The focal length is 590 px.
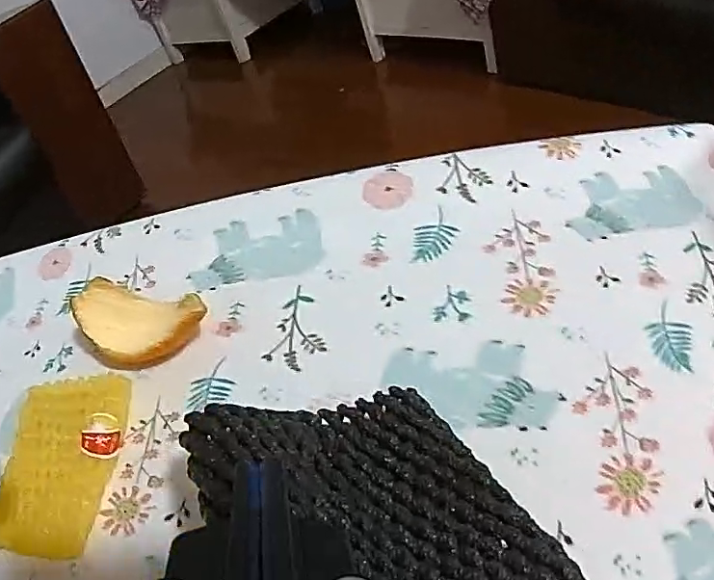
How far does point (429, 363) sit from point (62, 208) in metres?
1.133

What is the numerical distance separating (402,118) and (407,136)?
8.2cm

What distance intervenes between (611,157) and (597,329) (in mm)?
100

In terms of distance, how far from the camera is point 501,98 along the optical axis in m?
1.326

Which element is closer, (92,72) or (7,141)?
(7,141)

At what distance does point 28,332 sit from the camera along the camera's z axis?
0.914ft

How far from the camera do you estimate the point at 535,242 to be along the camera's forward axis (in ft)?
0.807

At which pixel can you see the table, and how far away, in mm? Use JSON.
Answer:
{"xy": [698, 352], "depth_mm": 190}

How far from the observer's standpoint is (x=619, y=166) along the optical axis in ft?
0.850

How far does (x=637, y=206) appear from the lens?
24.6 centimetres

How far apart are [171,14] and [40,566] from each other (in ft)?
6.869

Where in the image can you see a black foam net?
[389, 515]

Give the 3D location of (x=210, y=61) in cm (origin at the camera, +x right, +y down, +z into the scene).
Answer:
(-50.3, -83.6, 198.9)

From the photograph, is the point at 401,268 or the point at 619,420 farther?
the point at 401,268

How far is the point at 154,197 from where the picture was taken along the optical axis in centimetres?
135.7

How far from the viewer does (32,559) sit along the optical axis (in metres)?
0.183

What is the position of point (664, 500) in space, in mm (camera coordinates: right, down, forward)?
(97, 61, 157)

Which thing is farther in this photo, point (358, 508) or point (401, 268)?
point (401, 268)

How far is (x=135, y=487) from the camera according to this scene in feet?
0.659
